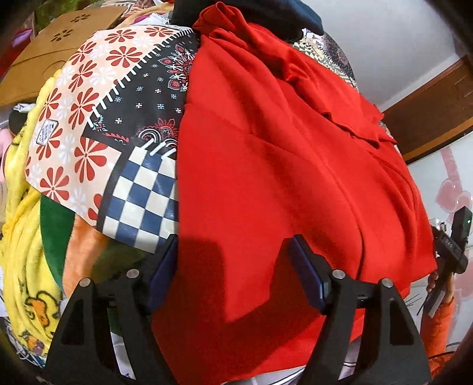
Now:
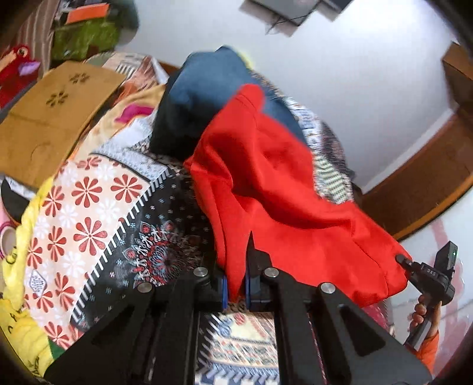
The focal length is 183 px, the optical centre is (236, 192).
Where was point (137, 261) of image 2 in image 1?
[173, 66]
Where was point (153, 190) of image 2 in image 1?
[184, 34]
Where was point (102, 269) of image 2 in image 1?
[135, 72]
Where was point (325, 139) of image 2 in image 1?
[329, 44]
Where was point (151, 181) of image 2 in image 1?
[180, 29]
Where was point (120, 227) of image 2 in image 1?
[155, 47]
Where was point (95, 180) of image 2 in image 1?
[129, 28]
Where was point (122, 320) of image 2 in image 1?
on the gripper
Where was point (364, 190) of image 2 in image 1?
hidden
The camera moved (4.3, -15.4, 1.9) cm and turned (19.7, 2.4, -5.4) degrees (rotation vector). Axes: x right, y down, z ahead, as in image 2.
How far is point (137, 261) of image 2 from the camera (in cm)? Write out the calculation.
Match in image 1: (173, 66)
Lens distortion: too large to triangulate
Estimated depth ≈ 16.5 cm
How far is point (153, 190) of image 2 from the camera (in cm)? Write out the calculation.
Match in image 1: (184, 34)
Lens distortion: too large to triangulate
Estimated depth ≈ 22.0 cm
